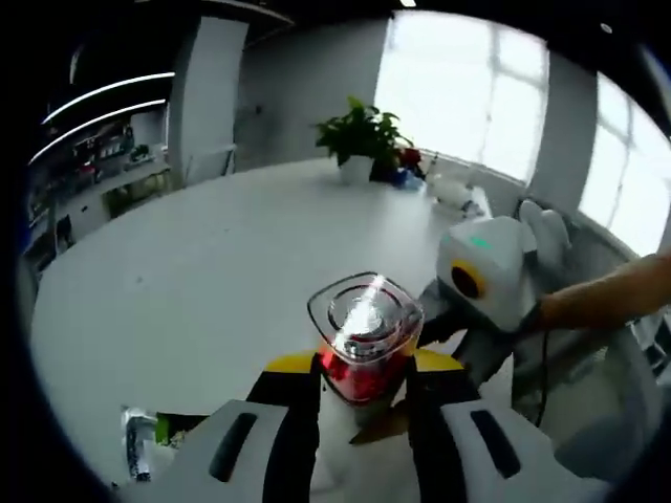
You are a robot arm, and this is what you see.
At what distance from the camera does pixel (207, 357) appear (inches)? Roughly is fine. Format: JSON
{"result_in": 8}
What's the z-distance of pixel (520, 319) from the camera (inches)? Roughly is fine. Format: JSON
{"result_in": 4}
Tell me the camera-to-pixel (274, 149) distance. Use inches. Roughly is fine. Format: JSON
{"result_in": 100}
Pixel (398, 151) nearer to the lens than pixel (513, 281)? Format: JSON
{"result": false}
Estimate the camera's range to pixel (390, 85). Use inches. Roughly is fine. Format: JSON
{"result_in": 72}
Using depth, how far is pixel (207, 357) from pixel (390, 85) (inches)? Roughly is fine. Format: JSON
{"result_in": 102}
